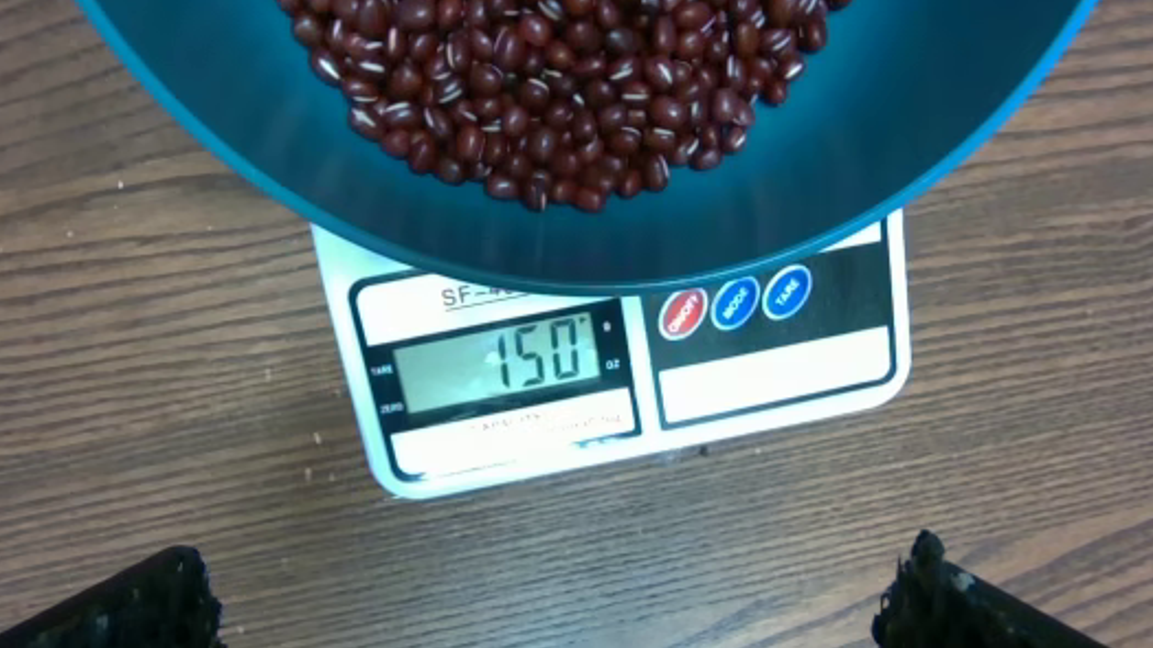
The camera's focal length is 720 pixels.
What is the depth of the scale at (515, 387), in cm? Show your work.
Real size ≈ 15.3 cm
Edge pixels: (342, 364), (907, 349)
Size in the image = sqrt((907 - 342)^2 + (364 - 349)^2) = 565 px
Distance = focal length * real size / size in the image = 720 * 15.3 / 565 = 19.5 cm
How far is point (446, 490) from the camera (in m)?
0.20
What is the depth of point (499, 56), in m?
0.14
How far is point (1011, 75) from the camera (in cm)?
10.6
